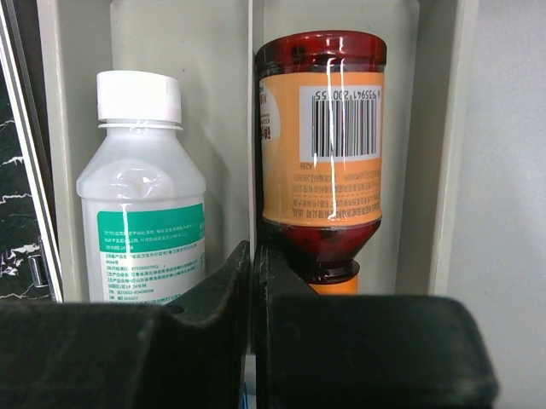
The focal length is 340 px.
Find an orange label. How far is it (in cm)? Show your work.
Position in the image: (321, 118)
Edges: (321, 72), (321, 226)
Size in pixels = 226 - 72 = 154 px
True size: about 4.8 cm
Distance from the camera = focal length * true size / size in pixels = 340 * 4.8 / 154 = 10.6 cm
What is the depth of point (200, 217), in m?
0.126
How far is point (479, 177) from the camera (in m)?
0.153
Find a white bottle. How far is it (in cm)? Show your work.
Position in the image: (141, 187)
Edges: (77, 186), (205, 187)
Size in pixels = sqrt((205 - 77)^2 + (187 - 186)^2) = 128 px
True size: about 4.3 cm
Distance from the camera = focal length * true size / size in pixels = 340 * 4.3 / 128 = 11.4 cm
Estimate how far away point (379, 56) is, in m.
0.107
